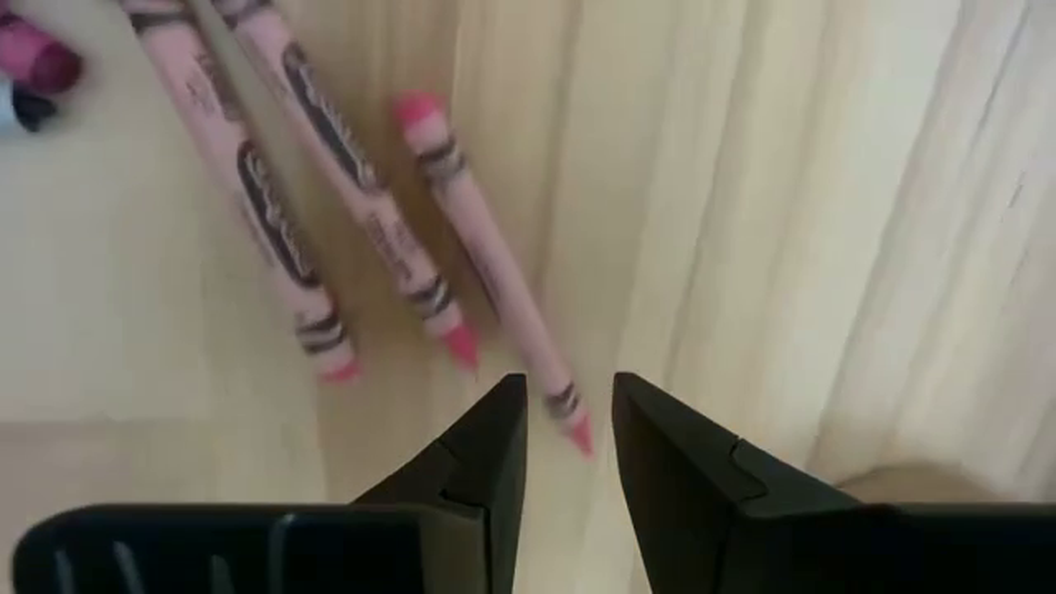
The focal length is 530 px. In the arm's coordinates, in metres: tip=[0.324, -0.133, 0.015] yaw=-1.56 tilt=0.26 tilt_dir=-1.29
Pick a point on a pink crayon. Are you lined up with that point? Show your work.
Pink crayon: at (426, 131)
Where the gripper would land: (556, 362)
Error right in the image ≈ -0.026 m
Error up in the image ≈ 0.051 m
Image right, in the arm's axes = (cos(yaw), sin(yaw)) = (cos(-1.56), sin(-1.56)) = (0.011, -1.000)
Image up, in the arm's axes = (-sin(yaw), cos(yaw)) = (1.000, 0.011)
Move = error right · image right + error up · image up = -0.026 · (0.011, -1.000) + 0.051 · (1.000, 0.011) = (0.051, 0.027) m
Goal = tip + move = (0.324, -0.133) + (0.051, 0.027) = (0.375, -0.106) m
Distance to move = √(0.051² + 0.027²) = 0.058 m
Lined up (within 0.02 m)? 0.058 ≥ 0.02, so no
